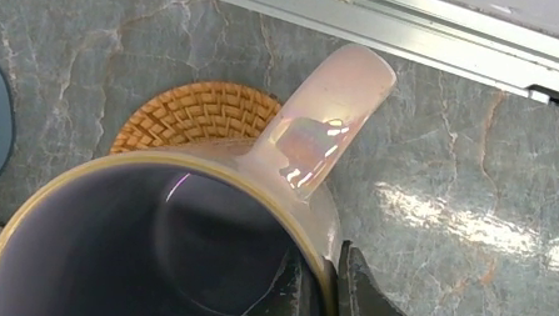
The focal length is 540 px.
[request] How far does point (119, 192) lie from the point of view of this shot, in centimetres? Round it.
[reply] 15 centimetres
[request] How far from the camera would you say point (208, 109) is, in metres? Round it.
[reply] 0.26 metres
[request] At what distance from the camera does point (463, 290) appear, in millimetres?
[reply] 247 millimetres
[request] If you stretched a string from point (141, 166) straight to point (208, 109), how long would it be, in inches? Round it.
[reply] 5 inches
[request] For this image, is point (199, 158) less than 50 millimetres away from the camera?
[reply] no
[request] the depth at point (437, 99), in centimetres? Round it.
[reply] 25 centimetres
